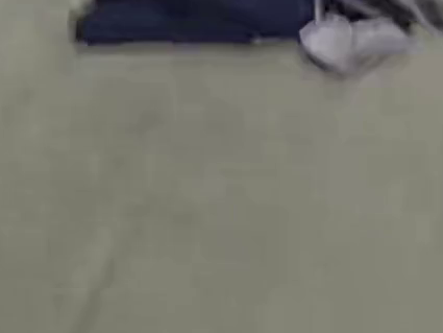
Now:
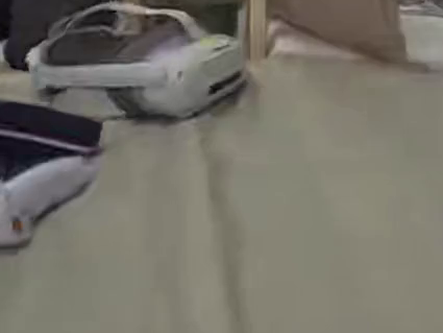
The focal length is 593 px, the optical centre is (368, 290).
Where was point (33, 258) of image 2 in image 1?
[358, 90]
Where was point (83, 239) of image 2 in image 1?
[398, 91]
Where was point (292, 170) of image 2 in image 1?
out of view
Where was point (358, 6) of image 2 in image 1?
out of view
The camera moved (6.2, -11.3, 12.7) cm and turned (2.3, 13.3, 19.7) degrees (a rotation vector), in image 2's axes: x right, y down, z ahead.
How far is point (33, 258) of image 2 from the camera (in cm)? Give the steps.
In image 1: (358, 90)
Lens distortion: too large to triangulate
Estimated depth ≈ 41.6 cm
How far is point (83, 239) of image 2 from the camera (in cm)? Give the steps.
In image 1: (398, 91)
Lens distortion: too large to triangulate
Estimated depth ≈ 44.2 cm
